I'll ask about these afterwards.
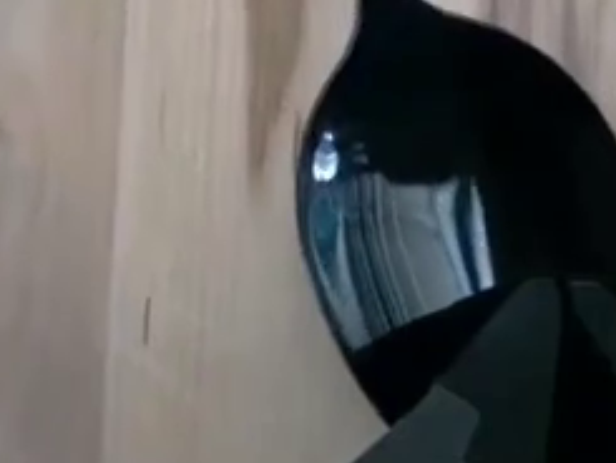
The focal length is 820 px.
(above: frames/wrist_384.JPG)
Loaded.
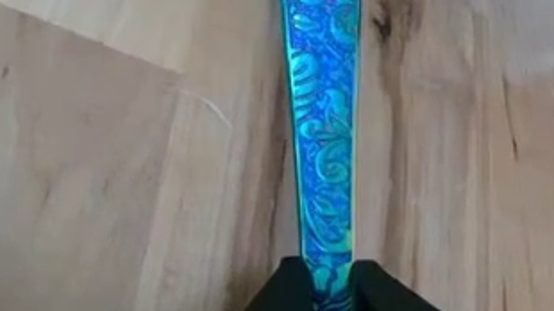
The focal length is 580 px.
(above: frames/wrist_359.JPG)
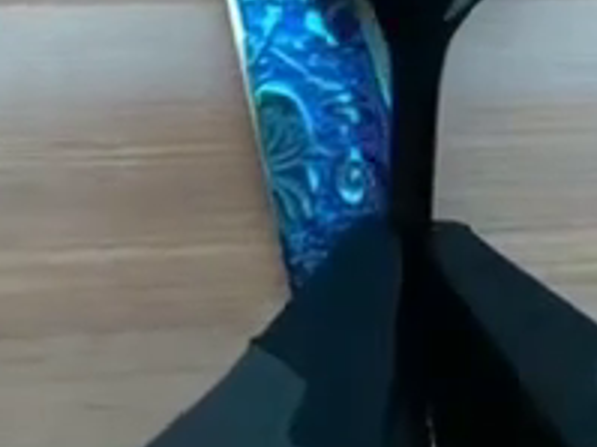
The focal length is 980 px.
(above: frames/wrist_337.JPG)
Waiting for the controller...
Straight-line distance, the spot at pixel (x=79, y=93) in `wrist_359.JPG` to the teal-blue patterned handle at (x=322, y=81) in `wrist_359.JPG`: 5.0 cm.
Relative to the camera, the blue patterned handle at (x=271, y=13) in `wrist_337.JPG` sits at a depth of 11.3 cm.
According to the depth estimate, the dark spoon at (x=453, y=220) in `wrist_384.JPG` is 10.8 cm from the camera.
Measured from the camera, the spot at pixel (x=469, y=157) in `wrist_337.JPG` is 11.9 cm away.
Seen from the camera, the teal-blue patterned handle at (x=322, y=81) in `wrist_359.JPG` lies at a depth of 12.4 cm.
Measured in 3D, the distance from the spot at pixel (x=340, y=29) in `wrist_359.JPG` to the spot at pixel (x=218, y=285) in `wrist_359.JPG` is 6.2 cm.
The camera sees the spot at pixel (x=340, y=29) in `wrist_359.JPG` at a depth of 13.0 cm.
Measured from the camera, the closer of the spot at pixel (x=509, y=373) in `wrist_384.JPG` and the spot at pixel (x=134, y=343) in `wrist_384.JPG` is the spot at pixel (x=509, y=373) in `wrist_384.JPG`.
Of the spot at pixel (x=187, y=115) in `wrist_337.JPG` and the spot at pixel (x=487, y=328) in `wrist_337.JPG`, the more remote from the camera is the spot at pixel (x=187, y=115) in `wrist_337.JPG`.
